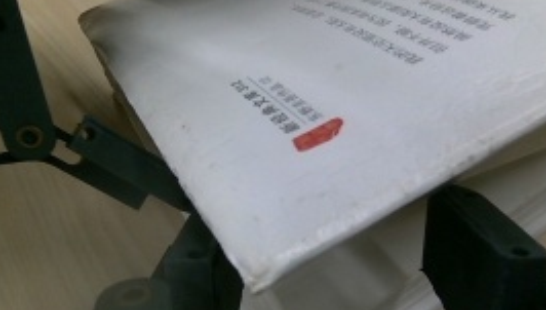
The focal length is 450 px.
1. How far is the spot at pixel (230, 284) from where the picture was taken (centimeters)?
7.5cm
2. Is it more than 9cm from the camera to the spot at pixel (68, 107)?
yes
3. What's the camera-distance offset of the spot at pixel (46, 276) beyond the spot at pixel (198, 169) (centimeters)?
7.7cm
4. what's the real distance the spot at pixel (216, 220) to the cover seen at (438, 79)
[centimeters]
4.2cm
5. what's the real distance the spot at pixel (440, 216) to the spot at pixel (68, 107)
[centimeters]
16.3cm
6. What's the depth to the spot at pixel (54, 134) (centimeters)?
10.3cm
